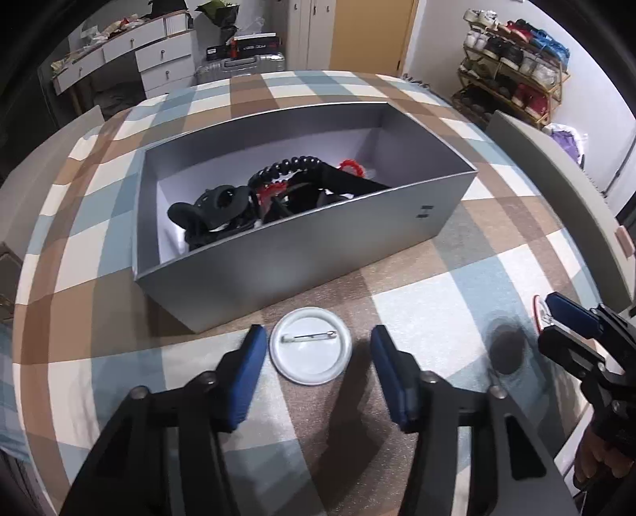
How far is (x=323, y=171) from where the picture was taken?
129 mm

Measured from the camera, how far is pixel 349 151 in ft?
0.615

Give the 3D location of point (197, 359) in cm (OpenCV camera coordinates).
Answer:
(-6.5, 4.8, 11.4)

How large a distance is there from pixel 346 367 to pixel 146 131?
0.372 meters

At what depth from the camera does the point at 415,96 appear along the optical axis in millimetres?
353

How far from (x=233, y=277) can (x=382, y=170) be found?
16.0 centimetres

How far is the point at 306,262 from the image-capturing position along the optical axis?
0.368ft

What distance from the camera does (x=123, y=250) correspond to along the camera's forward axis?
14.3cm

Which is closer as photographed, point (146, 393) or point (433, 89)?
point (146, 393)

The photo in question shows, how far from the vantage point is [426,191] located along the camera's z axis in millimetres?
107

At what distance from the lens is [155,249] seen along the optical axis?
0.095m

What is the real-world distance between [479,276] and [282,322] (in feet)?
0.477

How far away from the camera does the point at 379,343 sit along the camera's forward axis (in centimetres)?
10.2

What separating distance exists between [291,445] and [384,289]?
0.103 meters

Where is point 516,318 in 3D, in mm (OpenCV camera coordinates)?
(153, 36, 140)

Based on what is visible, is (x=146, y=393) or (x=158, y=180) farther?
(x=158, y=180)

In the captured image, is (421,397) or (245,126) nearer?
(421,397)
